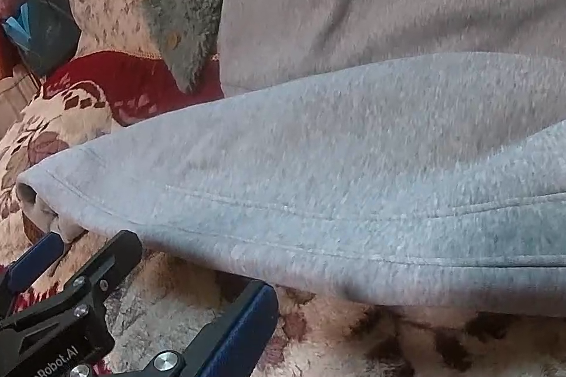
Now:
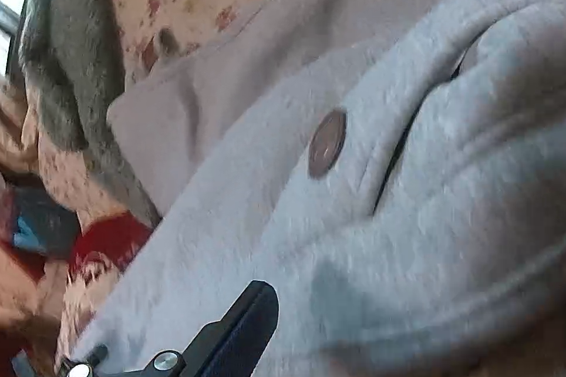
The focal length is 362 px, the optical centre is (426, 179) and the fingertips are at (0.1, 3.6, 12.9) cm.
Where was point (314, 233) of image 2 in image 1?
out of view
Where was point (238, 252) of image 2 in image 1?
[402, 166]
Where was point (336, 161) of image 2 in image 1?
out of view
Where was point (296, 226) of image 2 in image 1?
out of view
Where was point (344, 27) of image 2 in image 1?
[524, 43]
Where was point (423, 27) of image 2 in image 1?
out of view
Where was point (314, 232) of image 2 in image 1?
out of view
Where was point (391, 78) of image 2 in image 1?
out of view
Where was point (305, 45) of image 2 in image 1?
[489, 33]
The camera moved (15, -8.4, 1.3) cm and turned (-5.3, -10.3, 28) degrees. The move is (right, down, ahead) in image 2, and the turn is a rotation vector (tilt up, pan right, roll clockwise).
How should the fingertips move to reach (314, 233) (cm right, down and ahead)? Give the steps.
Match in image 1: out of view, so can't triangulate
Estimated depth ≈ 14.0 cm
Right of the camera ≈ -4.5 cm
Down from the camera ≈ 2.2 cm
From the fingertips = (right, down, depth) − fingertips = (-4.5, 2.2, 14.0) − (0.1, 3.6, 12.9) = (-4.6, -1.4, 1.1) cm
Between the fingers? maybe
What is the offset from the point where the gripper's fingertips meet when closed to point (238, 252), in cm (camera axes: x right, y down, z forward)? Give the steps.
Match in image 1: (402, 166)
Lens distortion: too large to triangulate
Estimated depth ≈ 22.5 cm
Right of the camera ≈ -13.1 cm
Down from the camera ≈ 5.1 cm
From the fingertips = (right, down, depth) − fingertips = (-13.1, 5.1, 22.5) − (0.1, 3.6, 12.9) = (-13.2, 1.5, 9.6) cm
Between the fingers? no
